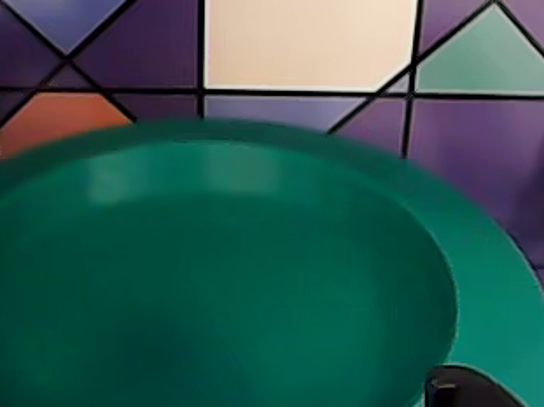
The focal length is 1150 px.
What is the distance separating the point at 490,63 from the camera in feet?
1.115

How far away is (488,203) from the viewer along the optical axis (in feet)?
1.202

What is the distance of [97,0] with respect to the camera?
330 millimetres

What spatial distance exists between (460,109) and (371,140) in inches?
1.14

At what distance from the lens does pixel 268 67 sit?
1.119ft

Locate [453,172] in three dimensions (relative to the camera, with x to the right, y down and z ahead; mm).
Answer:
(57, -10, 360)

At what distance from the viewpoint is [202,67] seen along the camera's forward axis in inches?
13.43

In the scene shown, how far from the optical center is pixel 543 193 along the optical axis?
36.4 centimetres

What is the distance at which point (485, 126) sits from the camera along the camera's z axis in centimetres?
35.1

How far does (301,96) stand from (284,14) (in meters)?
0.027

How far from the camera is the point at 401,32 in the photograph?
33.5 centimetres

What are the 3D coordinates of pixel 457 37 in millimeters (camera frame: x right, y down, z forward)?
(55, -49, 336)

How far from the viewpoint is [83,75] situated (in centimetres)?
34.3

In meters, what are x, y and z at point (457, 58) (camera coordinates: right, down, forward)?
(0.055, -0.043, 0.339)
